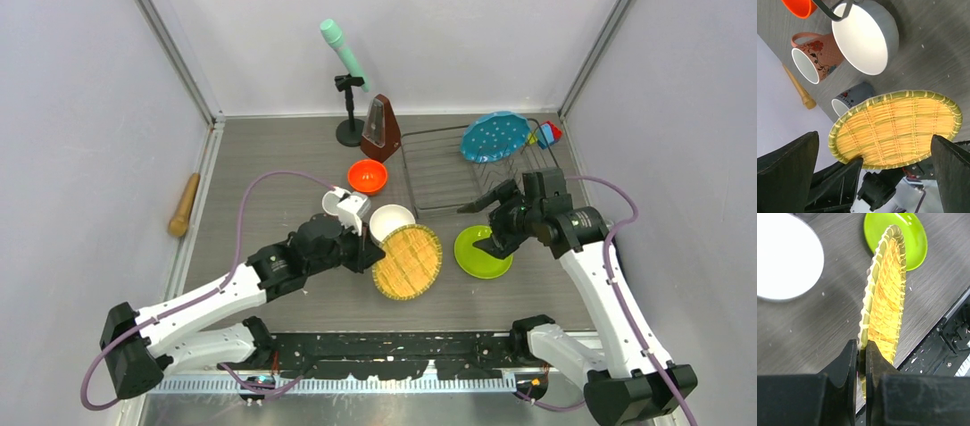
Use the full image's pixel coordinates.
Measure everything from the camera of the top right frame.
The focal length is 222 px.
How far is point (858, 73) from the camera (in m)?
0.522
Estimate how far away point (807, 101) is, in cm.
88.0
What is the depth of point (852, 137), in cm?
27.9
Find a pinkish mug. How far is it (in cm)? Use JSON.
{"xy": [810, 56], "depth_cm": 40.8}
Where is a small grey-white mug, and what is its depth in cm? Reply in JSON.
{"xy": [851, 97], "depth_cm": 47.9}
